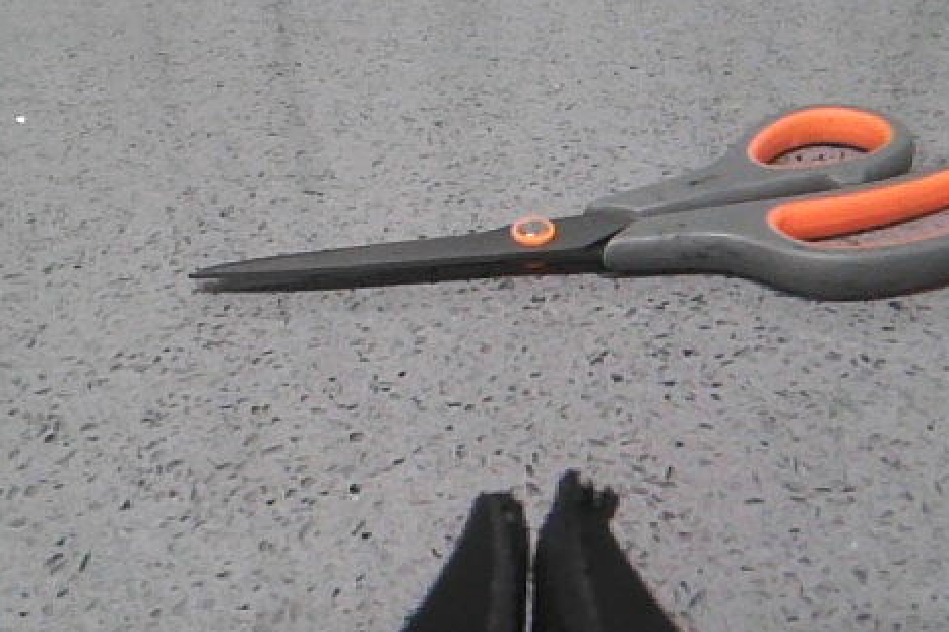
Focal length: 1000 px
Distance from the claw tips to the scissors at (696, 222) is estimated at 14 centimeters.
